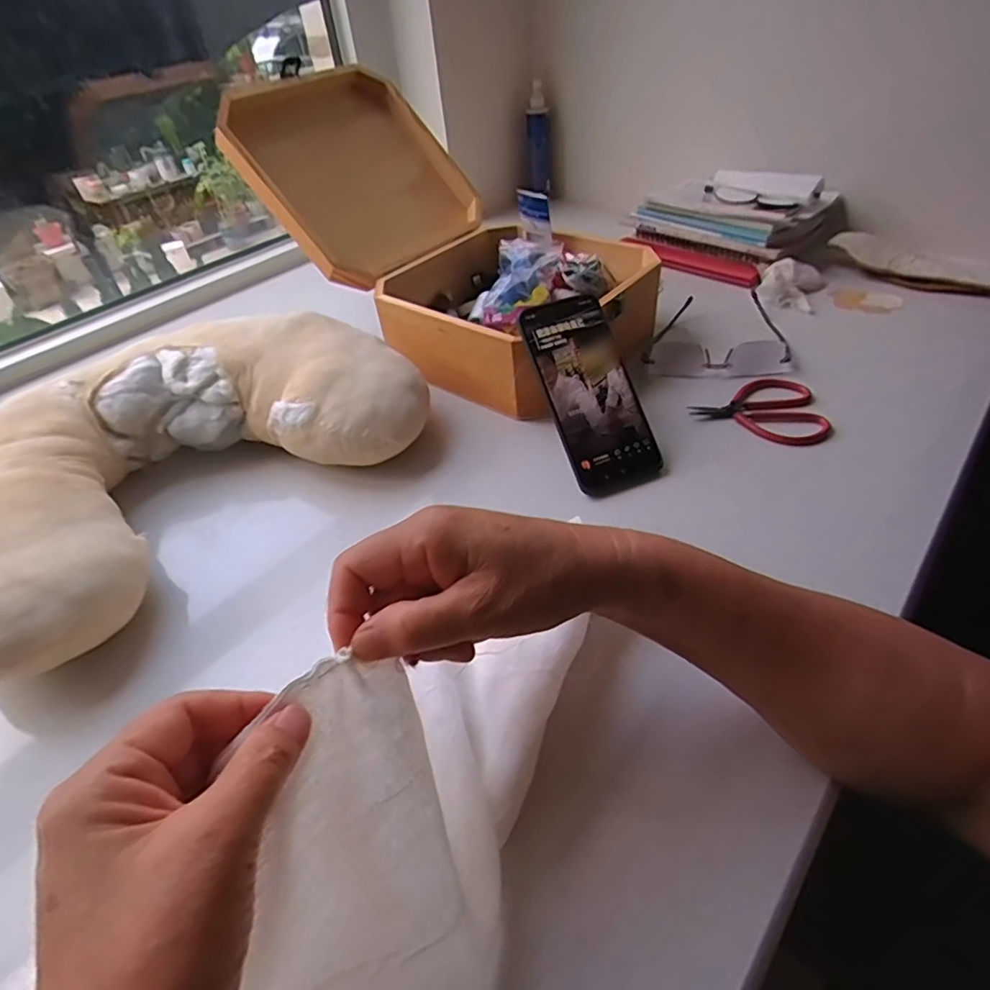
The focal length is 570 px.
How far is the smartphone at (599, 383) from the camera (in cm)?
47.1
